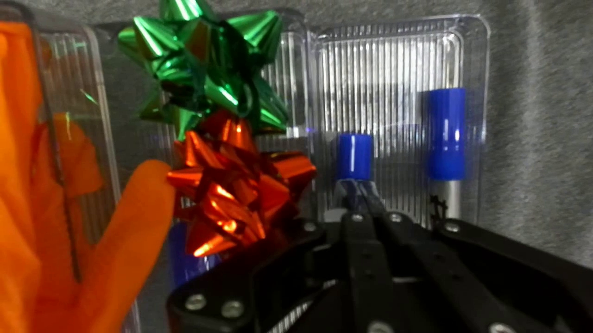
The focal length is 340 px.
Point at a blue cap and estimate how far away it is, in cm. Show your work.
Pixel: (445, 98)
Edges: (446, 180), (447, 89)
Size in pixels = sqrt((447 - 446)^2 + (180 - 89)^2) = 91 px
Actual size: about 4.4 cm
Distance from the camera = focal length * actual size / size in pixels = 340 * 4.4 / 91 = 16.4 cm
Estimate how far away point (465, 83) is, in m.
0.173
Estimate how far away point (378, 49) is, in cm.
17.5
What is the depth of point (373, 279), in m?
0.087
